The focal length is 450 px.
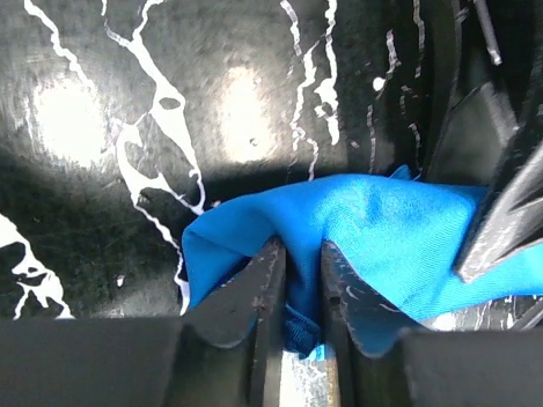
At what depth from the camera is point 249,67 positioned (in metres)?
0.156

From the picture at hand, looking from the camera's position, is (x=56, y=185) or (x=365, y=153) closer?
(x=56, y=185)

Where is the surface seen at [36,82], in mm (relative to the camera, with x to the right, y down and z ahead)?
(-61, -31, 121)

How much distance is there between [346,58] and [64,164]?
4.45 inches

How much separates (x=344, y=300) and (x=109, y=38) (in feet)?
0.316

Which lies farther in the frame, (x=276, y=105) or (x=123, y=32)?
(x=276, y=105)

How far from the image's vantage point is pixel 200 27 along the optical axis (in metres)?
0.143

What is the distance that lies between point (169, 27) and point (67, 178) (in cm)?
5.4

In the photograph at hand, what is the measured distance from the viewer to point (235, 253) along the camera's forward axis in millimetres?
150

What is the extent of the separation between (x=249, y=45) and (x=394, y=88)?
0.079m

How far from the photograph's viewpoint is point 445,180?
0.717 ft

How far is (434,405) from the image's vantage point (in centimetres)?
3.6

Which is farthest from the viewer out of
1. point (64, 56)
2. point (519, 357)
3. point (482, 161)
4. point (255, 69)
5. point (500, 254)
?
point (482, 161)

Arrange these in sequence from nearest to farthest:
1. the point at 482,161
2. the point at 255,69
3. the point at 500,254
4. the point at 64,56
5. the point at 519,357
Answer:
the point at 519,357 < the point at 64,56 < the point at 255,69 < the point at 500,254 < the point at 482,161

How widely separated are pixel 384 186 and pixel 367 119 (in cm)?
4.4

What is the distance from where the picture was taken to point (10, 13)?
0.377ft

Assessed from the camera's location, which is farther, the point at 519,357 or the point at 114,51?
the point at 114,51

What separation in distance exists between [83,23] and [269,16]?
0.062m

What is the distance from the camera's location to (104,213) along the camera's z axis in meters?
0.138

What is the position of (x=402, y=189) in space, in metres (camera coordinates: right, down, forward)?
(0.050, -0.006, 0.168)

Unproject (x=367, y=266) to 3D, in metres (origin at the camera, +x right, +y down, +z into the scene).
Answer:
(0.034, 0.022, 0.157)

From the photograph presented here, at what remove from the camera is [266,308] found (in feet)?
0.293

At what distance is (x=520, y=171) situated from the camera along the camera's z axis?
161 mm
